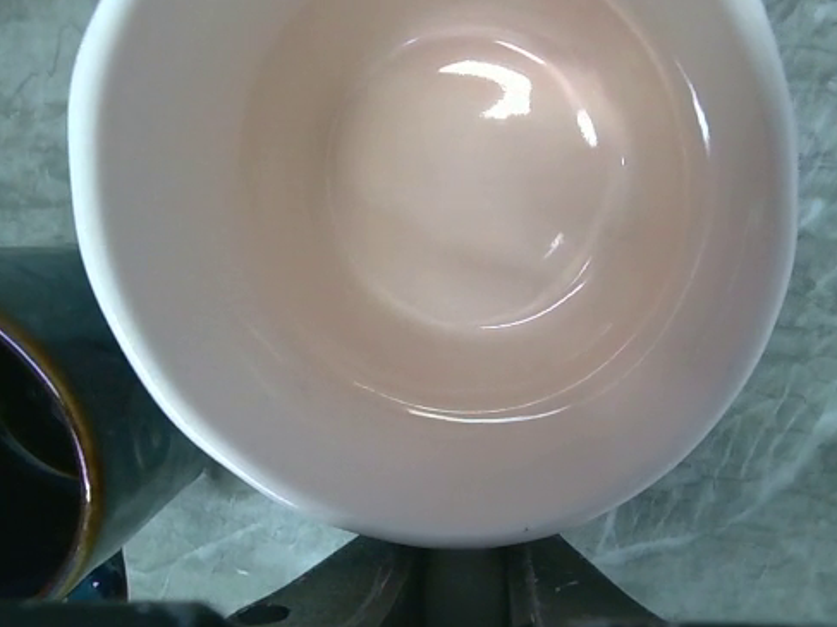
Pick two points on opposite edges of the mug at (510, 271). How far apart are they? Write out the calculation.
Real size ~ 9.4 cm
Opposite edges: (88, 271), (789, 271)
Size in the image = 789 - 88 = 701 px
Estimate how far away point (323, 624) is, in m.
0.070
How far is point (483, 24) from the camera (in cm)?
13.8
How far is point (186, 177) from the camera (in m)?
0.094
